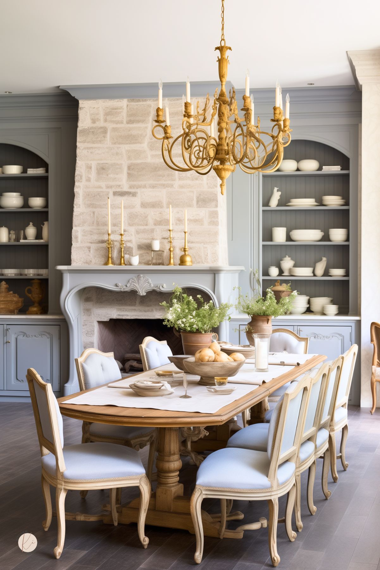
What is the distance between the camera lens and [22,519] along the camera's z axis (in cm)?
305

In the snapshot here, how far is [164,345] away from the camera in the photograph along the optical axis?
4.20 m

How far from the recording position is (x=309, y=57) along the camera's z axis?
5.28m

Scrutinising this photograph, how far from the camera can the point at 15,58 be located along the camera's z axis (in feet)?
17.4

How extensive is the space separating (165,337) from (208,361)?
11.5 ft

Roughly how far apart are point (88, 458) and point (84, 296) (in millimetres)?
3586

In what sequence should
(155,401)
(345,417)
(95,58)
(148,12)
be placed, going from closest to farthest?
1. (155,401)
2. (345,417)
3. (148,12)
4. (95,58)

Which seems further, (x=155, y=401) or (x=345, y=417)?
(x=345, y=417)

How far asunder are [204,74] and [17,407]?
368cm

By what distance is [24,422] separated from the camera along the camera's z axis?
5.20 meters

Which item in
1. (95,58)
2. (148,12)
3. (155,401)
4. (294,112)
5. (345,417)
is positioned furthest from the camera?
(294,112)

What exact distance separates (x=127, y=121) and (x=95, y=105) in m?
0.38

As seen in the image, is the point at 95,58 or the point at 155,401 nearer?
the point at 155,401

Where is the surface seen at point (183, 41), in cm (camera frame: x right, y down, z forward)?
(-5, -199, 491)

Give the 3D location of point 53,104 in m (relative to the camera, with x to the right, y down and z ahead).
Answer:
(-1.45, -1.92, 6.40)

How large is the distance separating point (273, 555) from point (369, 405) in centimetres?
354

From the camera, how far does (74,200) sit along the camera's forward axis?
237 inches

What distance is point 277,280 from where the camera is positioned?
21.0 ft

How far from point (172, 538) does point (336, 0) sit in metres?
3.62

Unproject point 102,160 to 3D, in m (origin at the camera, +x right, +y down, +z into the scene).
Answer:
(-0.87, -1.24, 6.00)

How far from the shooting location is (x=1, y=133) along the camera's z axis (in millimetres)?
6559

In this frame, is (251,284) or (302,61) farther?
(251,284)

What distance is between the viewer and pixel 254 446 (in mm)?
3010
